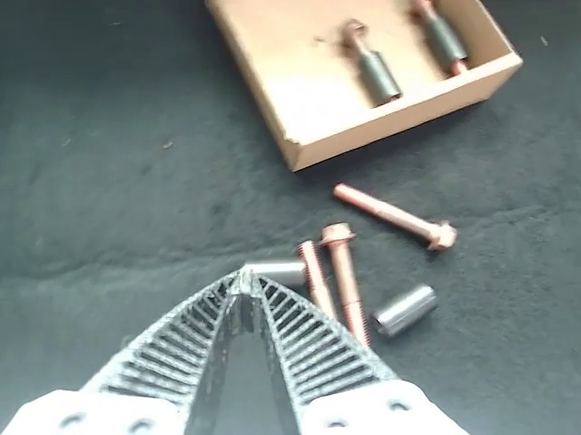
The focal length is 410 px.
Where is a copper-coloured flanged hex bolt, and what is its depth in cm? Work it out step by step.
Pixel: (440, 235)
Endpoints: (345, 201), (454, 241)
Span in the image = sqrt((454 - 345)^2 + (241 - 201)^2) = 116 px
Actual span: about 6.5 cm
Depth = focal length * actual span / span in the image = 410 * 6.5 / 116 = 23.0 cm
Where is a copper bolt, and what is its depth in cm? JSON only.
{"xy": [307, 251], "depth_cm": 23.1}
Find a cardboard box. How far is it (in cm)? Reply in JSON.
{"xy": [320, 112], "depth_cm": 25.7}
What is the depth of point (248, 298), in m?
0.127
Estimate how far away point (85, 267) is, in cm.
22.1
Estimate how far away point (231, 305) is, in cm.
12.2
